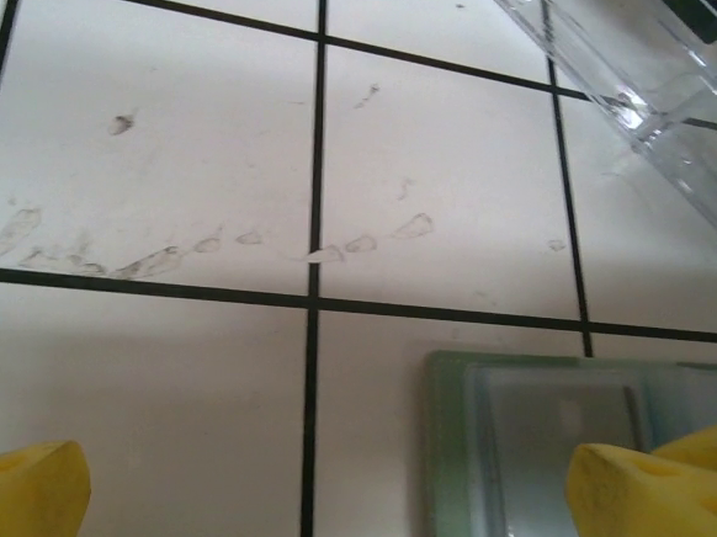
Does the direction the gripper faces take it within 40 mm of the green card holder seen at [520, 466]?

No.

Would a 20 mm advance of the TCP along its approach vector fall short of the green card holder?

Yes.

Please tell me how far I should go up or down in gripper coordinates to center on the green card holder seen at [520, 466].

40 mm down.

